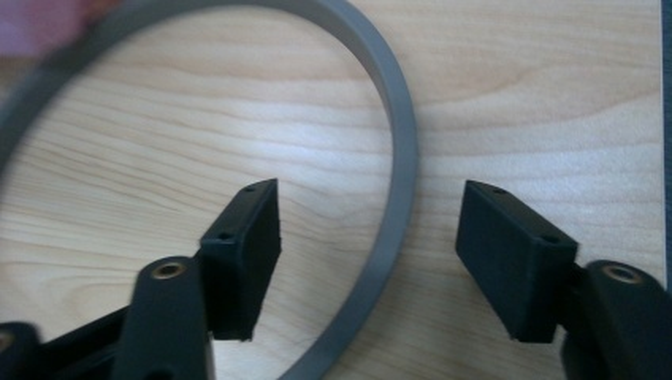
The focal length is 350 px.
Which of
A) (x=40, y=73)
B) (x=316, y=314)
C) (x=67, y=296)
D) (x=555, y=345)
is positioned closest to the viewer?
(x=555, y=345)

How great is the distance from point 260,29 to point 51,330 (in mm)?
159

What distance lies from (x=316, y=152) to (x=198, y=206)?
5.3cm

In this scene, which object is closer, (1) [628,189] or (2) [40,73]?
(1) [628,189]

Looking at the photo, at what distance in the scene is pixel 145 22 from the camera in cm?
18.9

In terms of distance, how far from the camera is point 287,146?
142 mm

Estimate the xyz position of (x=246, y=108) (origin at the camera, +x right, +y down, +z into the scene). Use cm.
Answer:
(-4.0, -3.6, 15.4)

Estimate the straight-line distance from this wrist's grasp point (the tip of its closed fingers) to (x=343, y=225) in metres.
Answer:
0.015

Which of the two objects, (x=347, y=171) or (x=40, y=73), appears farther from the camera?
(x=40, y=73)

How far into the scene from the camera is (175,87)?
0.554 feet

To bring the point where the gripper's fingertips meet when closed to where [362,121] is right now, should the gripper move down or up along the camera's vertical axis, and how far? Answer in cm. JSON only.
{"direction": "up", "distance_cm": 3.4}

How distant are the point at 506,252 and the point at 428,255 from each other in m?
0.043

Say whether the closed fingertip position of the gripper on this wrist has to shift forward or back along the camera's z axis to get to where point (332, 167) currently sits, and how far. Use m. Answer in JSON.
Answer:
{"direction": "forward", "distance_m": 0.022}

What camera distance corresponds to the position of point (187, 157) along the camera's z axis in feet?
0.498

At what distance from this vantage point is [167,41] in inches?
7.19

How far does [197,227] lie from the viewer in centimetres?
13.8

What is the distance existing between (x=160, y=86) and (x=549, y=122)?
6.82 inches

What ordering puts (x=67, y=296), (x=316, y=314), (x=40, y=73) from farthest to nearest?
(x=40, y=73), (x=67, y=296), (x=316, y=314)

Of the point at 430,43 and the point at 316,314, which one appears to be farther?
the point at 430,43

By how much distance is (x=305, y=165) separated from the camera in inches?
5.41

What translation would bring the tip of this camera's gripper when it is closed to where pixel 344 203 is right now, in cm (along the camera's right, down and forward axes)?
(-0.5, -0.1, 1.6)

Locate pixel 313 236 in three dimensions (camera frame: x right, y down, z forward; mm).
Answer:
(-8, 17, 126)

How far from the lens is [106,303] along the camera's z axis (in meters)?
0.135

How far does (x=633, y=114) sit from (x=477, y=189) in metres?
0.077

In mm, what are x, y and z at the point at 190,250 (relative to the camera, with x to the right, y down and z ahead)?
(-56, 24, 134)

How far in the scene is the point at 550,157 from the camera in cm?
11.7
